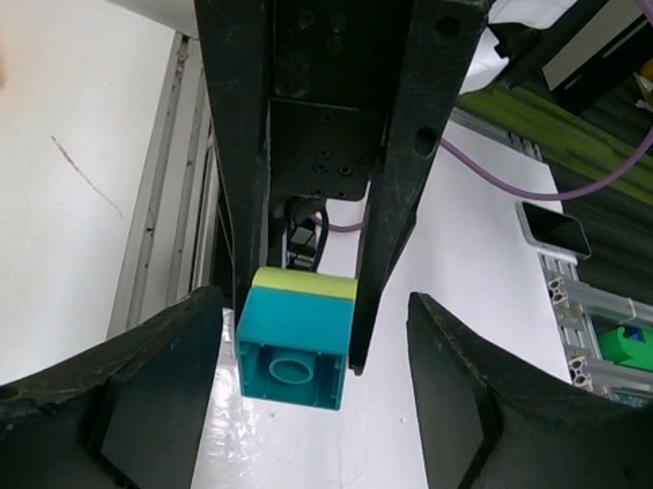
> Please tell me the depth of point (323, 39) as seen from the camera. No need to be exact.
Roughly 16 cm
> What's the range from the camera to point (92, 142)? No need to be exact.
Roughly 51 cm
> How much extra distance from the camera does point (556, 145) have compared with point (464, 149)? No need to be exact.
Roughly 216 cm
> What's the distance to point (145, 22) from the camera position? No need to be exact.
Roughly 62 cm
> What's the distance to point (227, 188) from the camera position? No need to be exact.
Roughly 17 cm
